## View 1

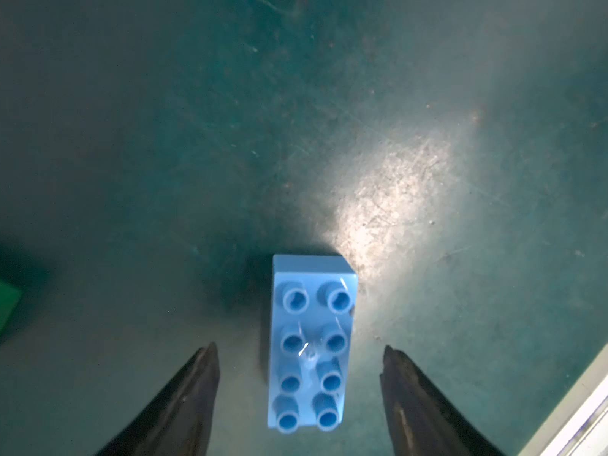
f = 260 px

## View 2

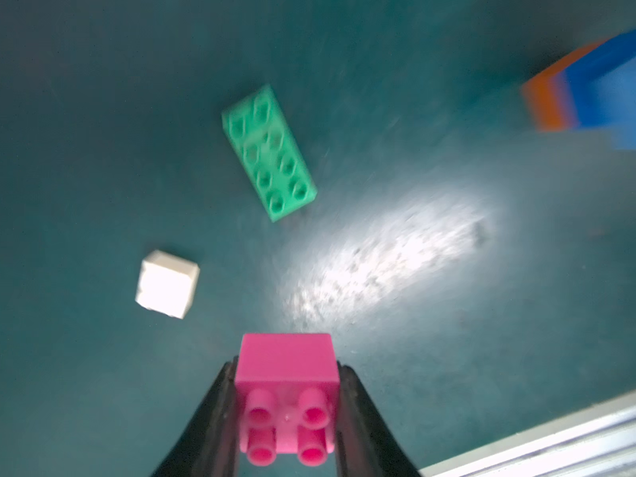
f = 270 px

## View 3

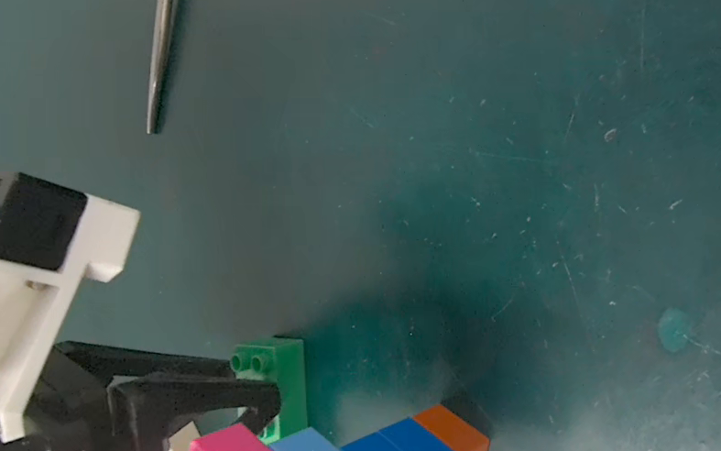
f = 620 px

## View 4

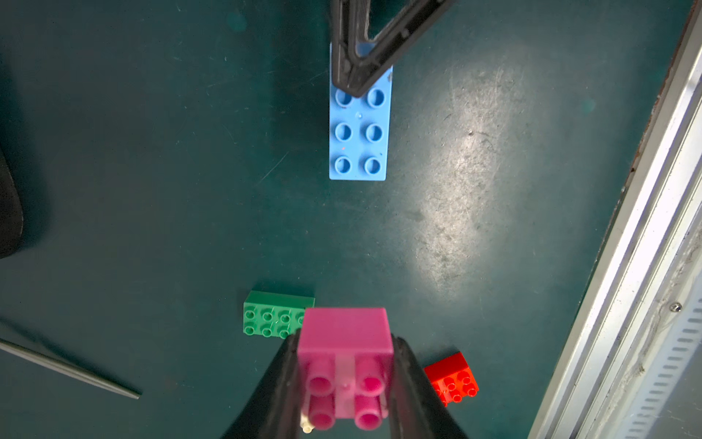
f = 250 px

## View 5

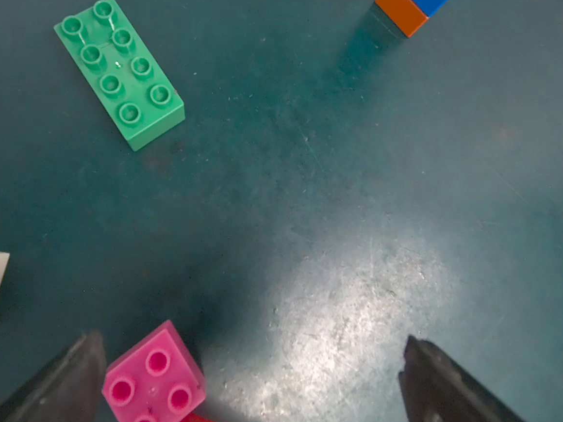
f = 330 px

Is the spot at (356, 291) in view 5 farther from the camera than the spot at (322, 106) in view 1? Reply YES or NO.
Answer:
YES.
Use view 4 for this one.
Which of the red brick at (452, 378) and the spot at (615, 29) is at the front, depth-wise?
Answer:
spot at (615, 29)
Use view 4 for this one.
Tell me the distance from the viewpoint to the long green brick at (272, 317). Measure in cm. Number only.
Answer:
22.5
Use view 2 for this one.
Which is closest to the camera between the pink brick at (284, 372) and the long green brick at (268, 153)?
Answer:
pink brick
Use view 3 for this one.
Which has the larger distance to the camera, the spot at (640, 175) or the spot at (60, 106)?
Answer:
spot at (60, 106)
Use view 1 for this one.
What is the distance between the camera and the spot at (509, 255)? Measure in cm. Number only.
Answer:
12.3
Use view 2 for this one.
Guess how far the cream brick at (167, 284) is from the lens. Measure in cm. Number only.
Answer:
17.7
